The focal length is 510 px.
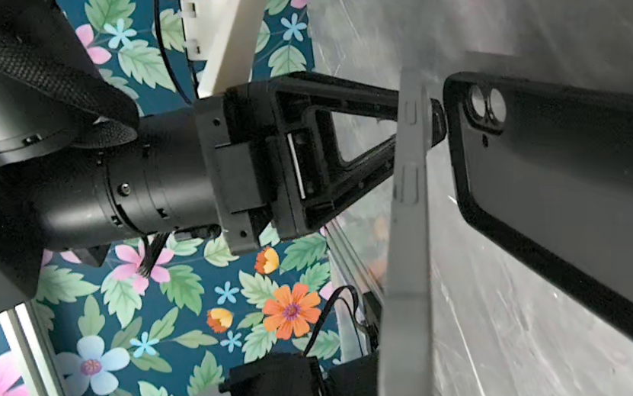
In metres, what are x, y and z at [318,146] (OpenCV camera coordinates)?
(0.003, -0.022, 0.232)

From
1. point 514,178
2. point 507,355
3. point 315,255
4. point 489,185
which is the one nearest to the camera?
point 514,178

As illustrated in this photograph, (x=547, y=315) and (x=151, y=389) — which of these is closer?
(x=547, y=315)

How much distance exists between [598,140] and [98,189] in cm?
21.9

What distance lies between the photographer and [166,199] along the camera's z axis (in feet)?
0.838

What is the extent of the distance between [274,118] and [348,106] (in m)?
0.033

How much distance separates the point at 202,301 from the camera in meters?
0.779

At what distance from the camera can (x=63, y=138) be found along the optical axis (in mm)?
242

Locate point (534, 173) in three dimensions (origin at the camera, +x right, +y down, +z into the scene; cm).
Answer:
(9.2, -1.0, 20.3)

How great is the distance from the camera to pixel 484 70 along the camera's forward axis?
226 mm

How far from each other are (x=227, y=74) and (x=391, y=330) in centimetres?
18.8

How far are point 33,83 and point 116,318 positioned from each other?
58.9cm

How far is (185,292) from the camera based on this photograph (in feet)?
2.517

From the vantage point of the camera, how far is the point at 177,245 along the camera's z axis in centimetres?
73.8

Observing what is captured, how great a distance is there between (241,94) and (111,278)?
578 mm

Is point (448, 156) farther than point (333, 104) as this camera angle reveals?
Yes

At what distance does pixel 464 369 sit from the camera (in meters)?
0.336

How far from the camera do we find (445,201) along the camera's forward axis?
304 millimetres

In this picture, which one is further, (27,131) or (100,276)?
(100,276)

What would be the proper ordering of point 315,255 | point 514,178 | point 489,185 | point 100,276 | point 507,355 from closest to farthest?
1. point 514,178
2. point 489,185
3. point 507,355
4. point 100,276
5. point 315,255

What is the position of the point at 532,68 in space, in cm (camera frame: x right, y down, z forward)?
(8.7, -4.8, 18.9)

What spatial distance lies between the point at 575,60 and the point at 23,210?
25.2 centimetres

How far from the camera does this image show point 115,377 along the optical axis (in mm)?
801
